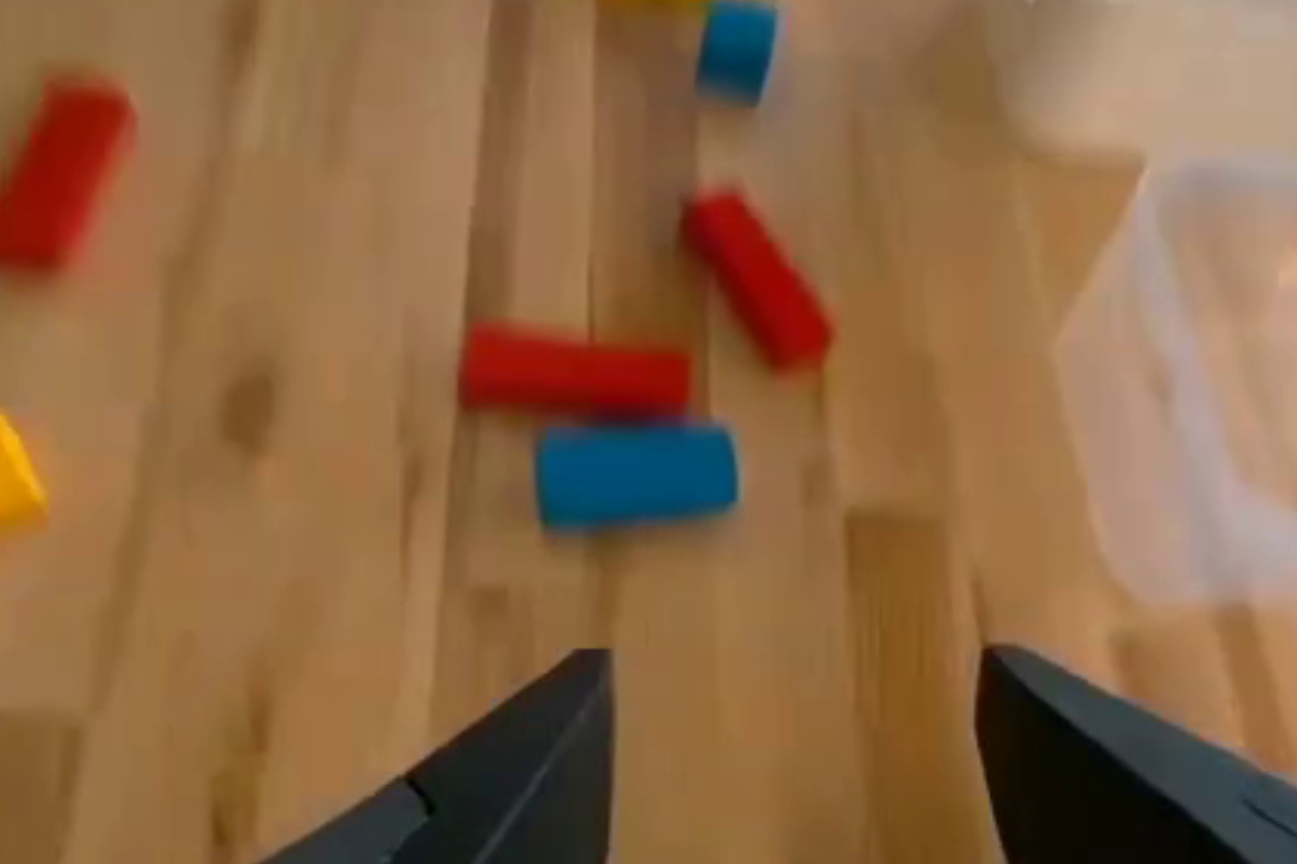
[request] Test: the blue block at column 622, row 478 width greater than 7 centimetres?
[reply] no
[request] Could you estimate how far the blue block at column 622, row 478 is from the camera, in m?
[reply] 0.307 metres
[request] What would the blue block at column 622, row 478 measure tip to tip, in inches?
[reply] 2.5 inches
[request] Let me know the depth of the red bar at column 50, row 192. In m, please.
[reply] 0.331 metres
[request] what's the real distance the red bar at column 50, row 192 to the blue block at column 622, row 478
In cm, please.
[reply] 21.9 centimetres
